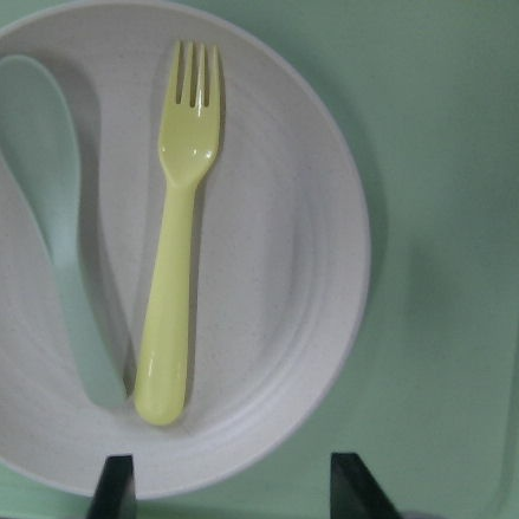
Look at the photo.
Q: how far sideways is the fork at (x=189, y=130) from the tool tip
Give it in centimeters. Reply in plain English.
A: The lateral shift required before the jaws line up with the fork is 1.3 cm left.
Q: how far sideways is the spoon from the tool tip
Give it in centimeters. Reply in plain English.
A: The lateral shift required before the jaws line up with the spoon is 8.1 cm left.
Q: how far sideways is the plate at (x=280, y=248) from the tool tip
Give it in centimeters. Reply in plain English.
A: The lateral shift required before the jaws line up with the plate is 2.7 cm right.
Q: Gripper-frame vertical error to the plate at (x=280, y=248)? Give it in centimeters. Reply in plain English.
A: The up/down offset of the plate at (x=280, y=248) from the tool axis, in the end effector's frame, is 6.5 cm up.
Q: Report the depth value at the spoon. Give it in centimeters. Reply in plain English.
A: The distance between the lens and the spoon is 23.1 cm.
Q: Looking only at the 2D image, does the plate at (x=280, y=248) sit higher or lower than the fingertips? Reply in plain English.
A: The plate at (x=280, y=248) is higher in the 2D image.
